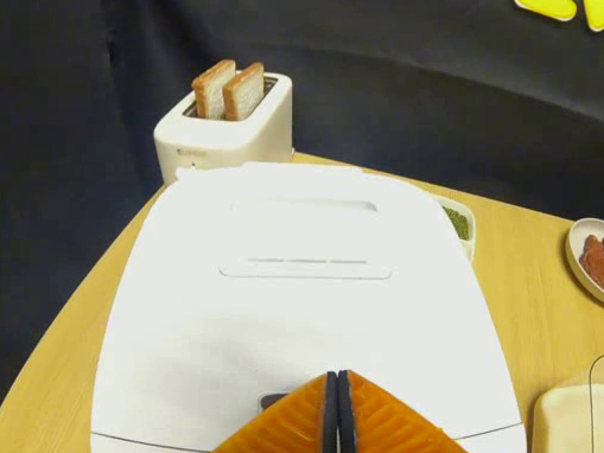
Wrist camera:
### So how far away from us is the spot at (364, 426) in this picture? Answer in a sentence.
The spot at (364, 426) lies at roughly 105 mm from the camera.

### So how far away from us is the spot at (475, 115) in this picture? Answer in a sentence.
The spot at (475, 115) lies at roughly 566 mm from the camera.

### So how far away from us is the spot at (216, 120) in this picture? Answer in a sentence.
The spot at (216, 120) lies at roughly 376 mm from the camera.

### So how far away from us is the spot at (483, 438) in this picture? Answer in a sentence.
The spot at (483, 438) lies at roughly 153 mm from the camera.

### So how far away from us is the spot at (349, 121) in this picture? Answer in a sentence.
The spot at (349, 121) lies at roughly 626 mm from the camera.

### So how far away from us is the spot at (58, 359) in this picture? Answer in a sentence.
The spot at (58, 359) lies at roughly 302 mm from the camera.

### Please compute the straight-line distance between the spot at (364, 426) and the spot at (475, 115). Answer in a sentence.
The real-world distance between the spot at (364, 426) and the spot at (475, 115) is approximately 607 mm.

